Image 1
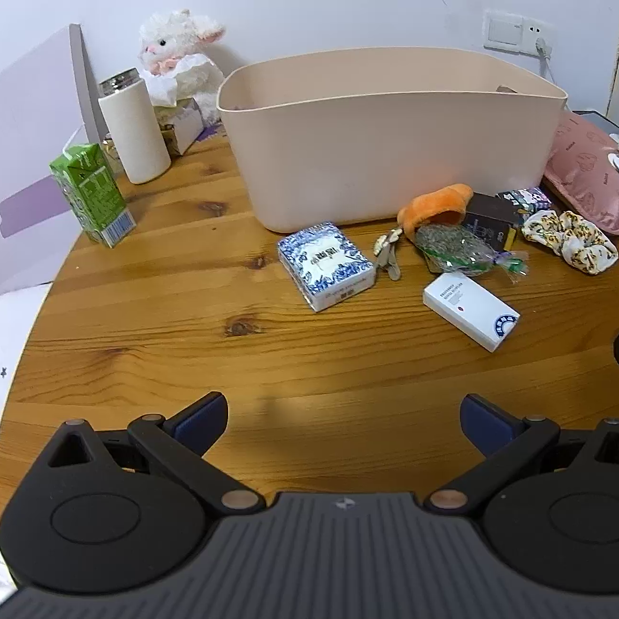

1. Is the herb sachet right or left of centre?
right
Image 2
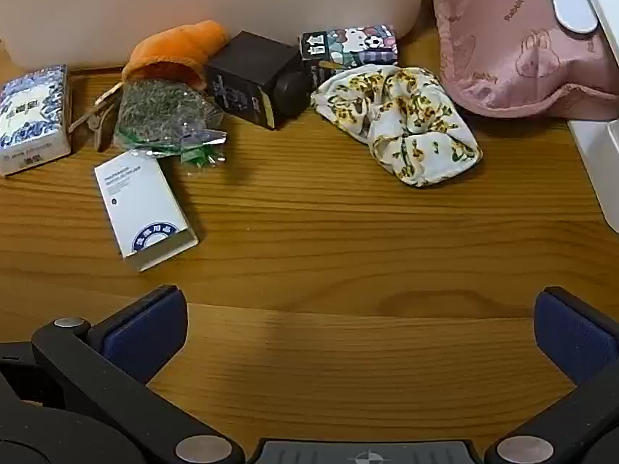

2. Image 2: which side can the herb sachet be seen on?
left
